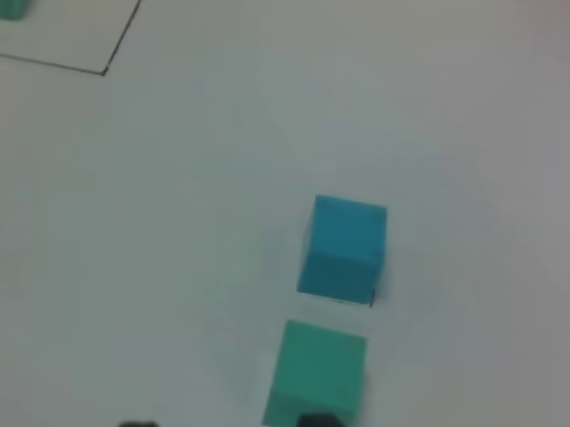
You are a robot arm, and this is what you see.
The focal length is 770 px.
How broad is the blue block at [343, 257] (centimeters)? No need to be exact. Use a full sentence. The real-world width of the blue block at [343, 257] is close to 4 cm.
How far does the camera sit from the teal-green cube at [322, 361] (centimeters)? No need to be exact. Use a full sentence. In this image, the depth of the teal-green cube at [322, 361] is roughly 36 cm.
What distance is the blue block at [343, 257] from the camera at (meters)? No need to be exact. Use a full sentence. The z-distance from the camera to the blue block at [343, 257] is 0.40 m.
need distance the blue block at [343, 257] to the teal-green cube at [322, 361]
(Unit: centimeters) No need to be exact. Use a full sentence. The blue block at [343, 257] and the teal-green cube at [322, 361] sit about 7 cm from each other.
